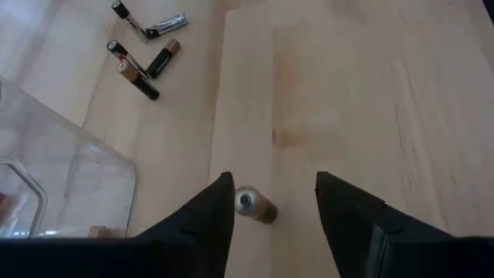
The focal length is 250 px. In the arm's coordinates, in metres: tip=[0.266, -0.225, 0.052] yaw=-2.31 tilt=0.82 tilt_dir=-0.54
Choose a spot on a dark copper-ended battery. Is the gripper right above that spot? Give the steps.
Dark copper-ended battery: at (253, 205)
Where the gripper would land: (283, 208)
Error right in the image ~ -0.010 m
Error up in the image ~ -0.007 m
Image right, in the arm's axes = (cos(yaw), sin(yaw)) = (cos(-2.31), sin(-2.31)) = (-0.674, -0.739)
Image up, in the arm's axes = (-sin(yaw), cos(yaw)) = (0.739, -0.674)
Move = error right * image right + error up * image up = -0.010 * (-0.674, -0.739) + (-0.007) * (0.739, -0.674) = (0.002, 0.012) m
Target = tip + move = (0.266, -0.225) + (0.002, 0.012) = (0.268, -0.213) m
Length of the move = sqrt(0.002**2 + 0.012**2) = 0.012 m
Lined up (within 0.02 m)? 0.012 < 0.02, so yes
